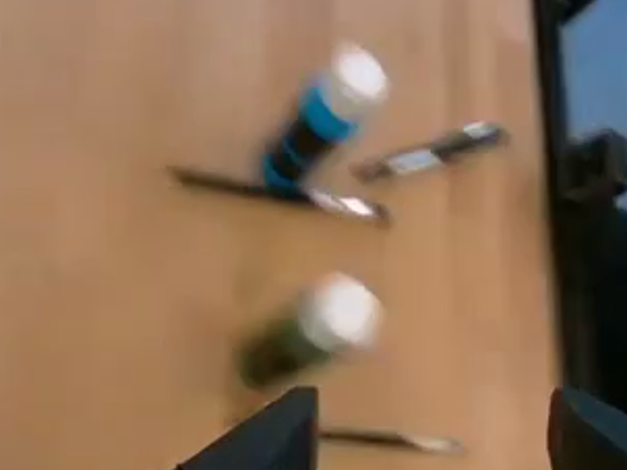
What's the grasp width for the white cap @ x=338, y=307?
Probably around 32 millimeters.
